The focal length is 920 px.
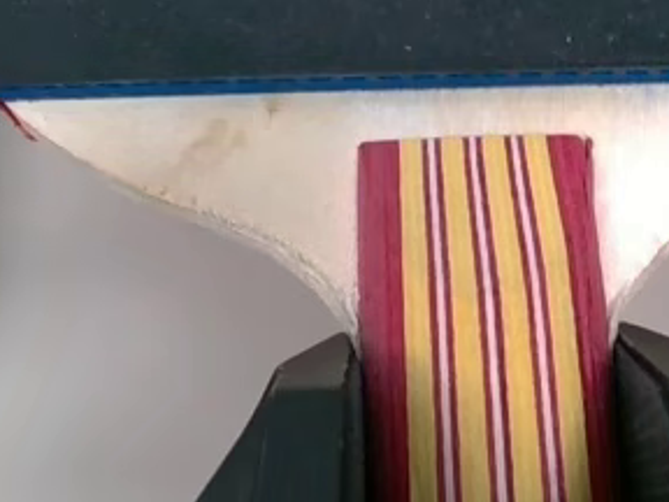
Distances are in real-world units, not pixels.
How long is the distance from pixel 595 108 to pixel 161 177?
0.163 feet

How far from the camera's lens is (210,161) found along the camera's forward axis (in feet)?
0.344

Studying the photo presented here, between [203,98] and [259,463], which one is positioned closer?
[259,463]

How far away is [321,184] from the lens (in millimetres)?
103

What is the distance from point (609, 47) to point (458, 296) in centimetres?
3.7

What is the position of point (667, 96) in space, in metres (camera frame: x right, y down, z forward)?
(0.038, -0.018, 0.103)

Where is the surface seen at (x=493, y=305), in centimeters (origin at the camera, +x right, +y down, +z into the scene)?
(1.6, 0.5, 8.8)

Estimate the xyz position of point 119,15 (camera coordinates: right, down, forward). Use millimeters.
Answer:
(-25, -27, 109)

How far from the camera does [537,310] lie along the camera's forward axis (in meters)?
0.088

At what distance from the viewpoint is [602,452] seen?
8.1 centimetres

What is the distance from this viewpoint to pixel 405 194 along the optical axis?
0.321ft

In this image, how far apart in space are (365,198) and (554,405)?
0.102 ft

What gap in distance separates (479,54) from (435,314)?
0.111 ft

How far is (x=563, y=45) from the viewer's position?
0.344 ft

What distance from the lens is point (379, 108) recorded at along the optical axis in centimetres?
10.5

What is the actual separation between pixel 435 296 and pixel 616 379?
0.019m

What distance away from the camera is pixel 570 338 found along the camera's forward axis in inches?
3.41

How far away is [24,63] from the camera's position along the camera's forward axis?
0.108 m

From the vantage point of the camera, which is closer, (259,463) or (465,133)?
(259,463)
